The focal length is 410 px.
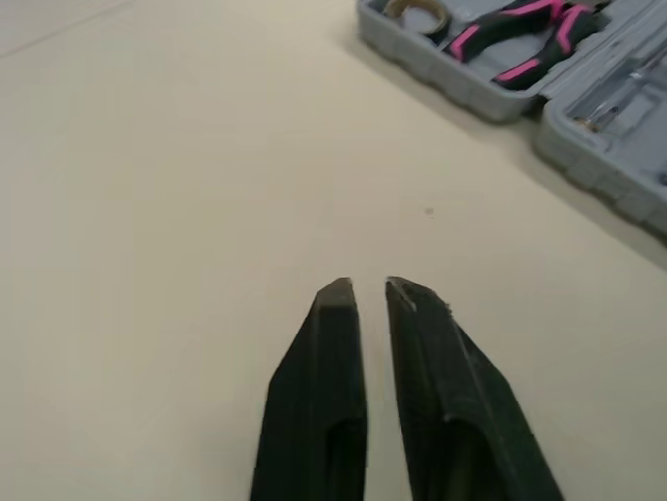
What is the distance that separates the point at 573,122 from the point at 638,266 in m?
0.069

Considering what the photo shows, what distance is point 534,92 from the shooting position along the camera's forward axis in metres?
0.196

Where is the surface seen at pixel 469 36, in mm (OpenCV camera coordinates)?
(71, -115, 218)

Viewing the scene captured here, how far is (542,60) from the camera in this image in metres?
0.211

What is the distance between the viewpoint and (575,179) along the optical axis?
190 mm

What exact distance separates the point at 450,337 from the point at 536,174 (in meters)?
0.157

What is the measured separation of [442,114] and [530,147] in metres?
0.048

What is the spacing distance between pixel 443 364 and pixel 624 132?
7.74 inches

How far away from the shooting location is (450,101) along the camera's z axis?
8.71 inches

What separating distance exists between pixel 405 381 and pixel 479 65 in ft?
0.696

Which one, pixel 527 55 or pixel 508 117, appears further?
pixel 527 55

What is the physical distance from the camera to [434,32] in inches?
8.90

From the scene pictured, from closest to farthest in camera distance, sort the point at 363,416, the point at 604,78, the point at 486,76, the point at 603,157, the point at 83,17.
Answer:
the point at 363,416 → the point at 603,157 → the point at 604,78 → the point at 486,76 → the point at 83,17

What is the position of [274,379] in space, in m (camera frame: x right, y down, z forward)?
(-0.010, 0.021, 0.067)

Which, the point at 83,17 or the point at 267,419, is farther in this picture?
the point at 83,17

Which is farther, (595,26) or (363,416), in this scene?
(595,26)

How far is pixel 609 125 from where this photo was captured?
0.201 metres

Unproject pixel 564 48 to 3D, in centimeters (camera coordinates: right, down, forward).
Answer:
(12.2, -10.9, 21.8)

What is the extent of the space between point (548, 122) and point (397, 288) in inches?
5.66

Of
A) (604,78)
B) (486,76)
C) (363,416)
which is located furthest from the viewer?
(486,76)

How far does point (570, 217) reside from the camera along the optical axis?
18.4cm

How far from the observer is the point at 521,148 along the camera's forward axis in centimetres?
20.6

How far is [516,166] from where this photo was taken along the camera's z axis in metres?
0.199
